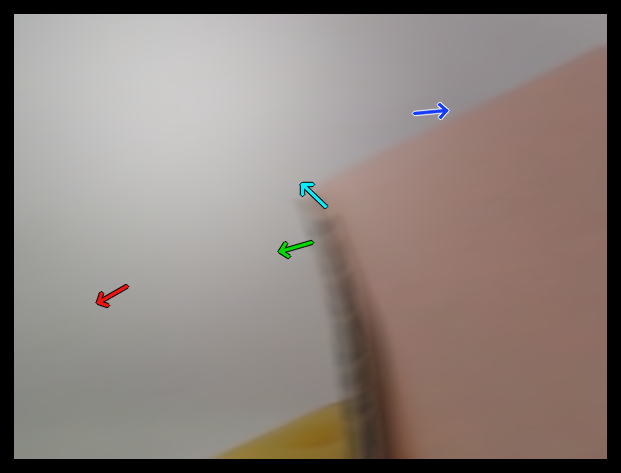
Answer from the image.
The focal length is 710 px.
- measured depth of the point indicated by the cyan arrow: 28cm
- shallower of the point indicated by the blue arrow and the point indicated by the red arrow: The point indicated by the red arrow
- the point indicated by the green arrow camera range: 27cm
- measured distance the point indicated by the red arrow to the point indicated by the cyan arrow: 9cm
